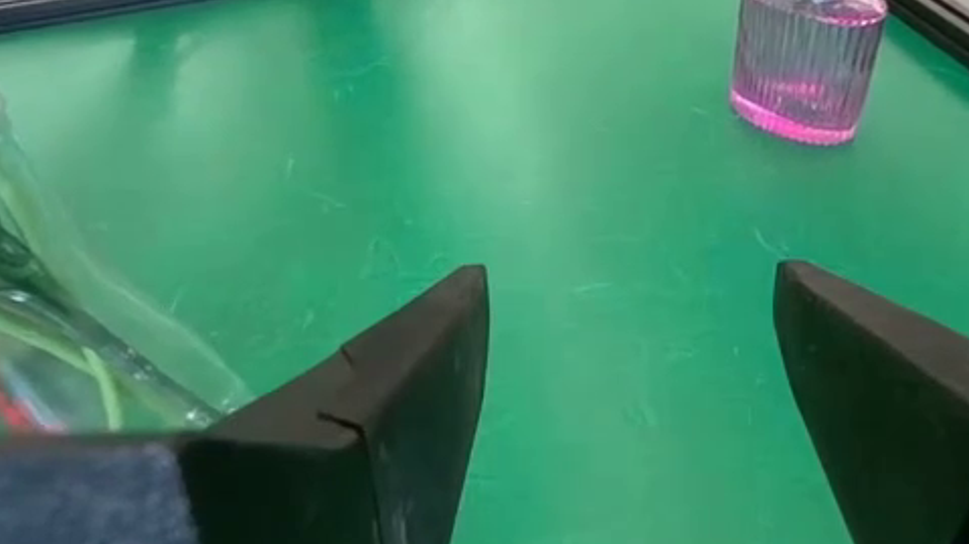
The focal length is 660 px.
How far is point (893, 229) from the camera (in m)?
0.282
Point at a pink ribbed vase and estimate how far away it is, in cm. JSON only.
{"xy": [812, 19], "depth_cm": 29.4}
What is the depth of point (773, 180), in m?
0.310
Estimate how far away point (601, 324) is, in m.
0.254
